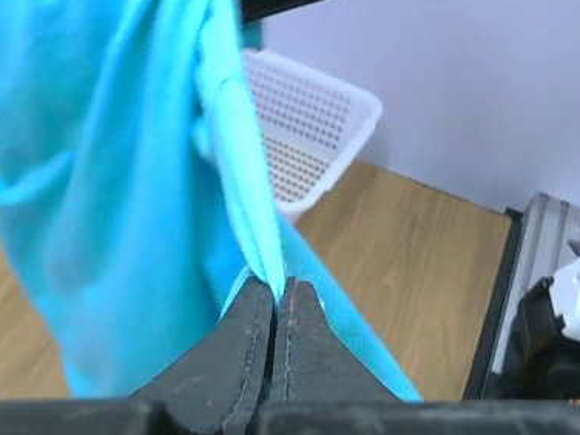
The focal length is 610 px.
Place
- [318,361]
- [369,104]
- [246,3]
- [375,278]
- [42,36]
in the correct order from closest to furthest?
[318,361] → [42,36] → [246,3] → [375,278] → [369,104]

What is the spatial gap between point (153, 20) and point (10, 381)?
0.49m

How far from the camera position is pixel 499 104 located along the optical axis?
2.579ft

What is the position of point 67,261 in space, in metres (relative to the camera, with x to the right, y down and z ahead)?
(-0.078, 0.016, 0.214)

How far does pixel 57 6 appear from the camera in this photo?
0.19 metres

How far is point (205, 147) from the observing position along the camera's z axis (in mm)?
172

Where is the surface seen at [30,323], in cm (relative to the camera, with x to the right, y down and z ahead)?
(-26.4, 10.8, 61.7)

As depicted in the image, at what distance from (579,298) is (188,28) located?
0.43m

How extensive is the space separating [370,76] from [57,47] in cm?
68.0

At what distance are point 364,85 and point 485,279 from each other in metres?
0.32

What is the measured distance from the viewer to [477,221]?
2.668 ft

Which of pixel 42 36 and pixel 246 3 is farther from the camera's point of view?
pixel 246 3

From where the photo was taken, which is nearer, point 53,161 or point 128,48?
point 128,48

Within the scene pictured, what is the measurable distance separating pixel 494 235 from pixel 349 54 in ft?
1.03

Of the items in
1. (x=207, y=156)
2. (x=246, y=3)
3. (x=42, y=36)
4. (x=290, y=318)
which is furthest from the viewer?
(x=246, y=3)

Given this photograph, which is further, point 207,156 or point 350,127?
point 350,127

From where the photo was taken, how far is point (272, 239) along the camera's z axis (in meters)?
0.14

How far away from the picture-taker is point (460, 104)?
2.650ft

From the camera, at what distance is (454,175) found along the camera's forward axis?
0.88 meters

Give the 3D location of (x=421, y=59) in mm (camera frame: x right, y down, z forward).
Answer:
(174, -208, 790)

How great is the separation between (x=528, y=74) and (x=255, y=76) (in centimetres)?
36.6

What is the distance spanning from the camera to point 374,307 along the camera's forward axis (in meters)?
0.69

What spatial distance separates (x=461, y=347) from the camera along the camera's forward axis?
0.66 meters
